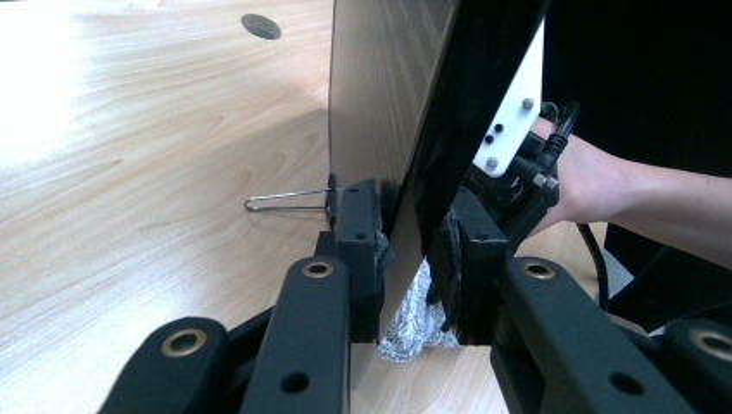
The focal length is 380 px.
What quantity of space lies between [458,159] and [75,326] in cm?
24.2

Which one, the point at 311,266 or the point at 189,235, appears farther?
the point at 189,235

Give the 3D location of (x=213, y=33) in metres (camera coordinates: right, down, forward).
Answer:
(-0.169, -0.192, 0.412)

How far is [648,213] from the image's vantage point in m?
0.27

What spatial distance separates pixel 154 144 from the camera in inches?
11.84

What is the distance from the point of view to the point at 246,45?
0.42 meters

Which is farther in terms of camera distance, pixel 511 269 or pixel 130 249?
pixel 130 249

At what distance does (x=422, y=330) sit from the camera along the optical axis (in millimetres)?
249

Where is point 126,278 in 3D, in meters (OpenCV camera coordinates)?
(-0.152, 0.046, 0.236)

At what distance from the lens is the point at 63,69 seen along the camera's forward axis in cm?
30.3

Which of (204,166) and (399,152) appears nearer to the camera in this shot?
(399,152)

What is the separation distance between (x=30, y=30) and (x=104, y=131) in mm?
122

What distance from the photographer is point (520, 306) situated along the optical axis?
2.64 inches

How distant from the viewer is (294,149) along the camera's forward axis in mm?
363

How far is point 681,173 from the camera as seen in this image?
27.8 centimetres

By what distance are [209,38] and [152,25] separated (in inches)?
2.13

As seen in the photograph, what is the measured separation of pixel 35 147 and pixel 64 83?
0.07 metres
